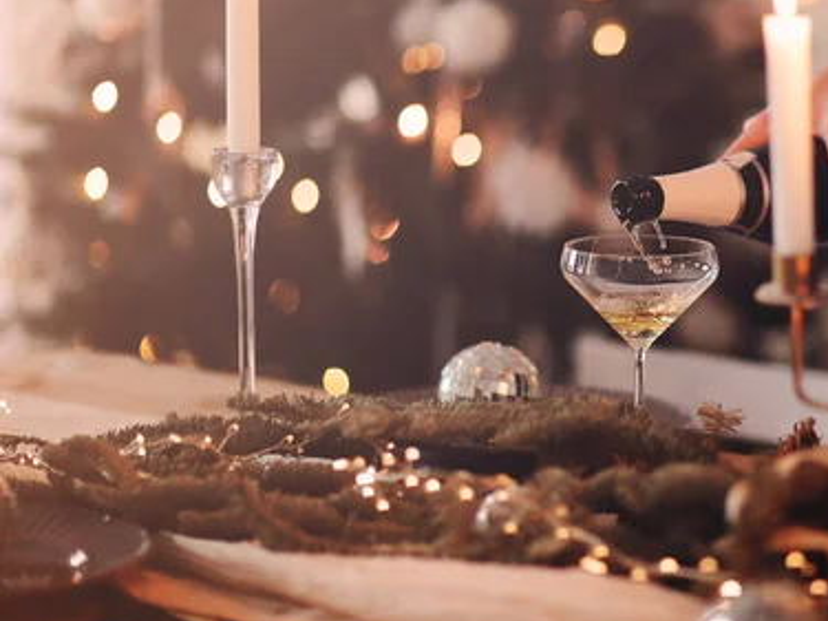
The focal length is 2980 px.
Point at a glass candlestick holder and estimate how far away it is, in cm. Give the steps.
Pixel: (243, 219)
Edge pixels: (246, 153), (246, 398)
Size in pixels = 398 - 153 = 245 px
Actual size: about 15.7 cm
Depth = focal length * actual size / size in pixels = 2980 * 15.7 / 245 = 191.0 cm
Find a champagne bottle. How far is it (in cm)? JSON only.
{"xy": [751, 195], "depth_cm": 198.4}
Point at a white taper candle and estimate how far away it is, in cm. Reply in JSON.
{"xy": [791, 120], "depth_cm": 146.6}
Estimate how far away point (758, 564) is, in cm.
151.6
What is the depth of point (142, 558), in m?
1.569
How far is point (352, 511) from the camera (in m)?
1.642
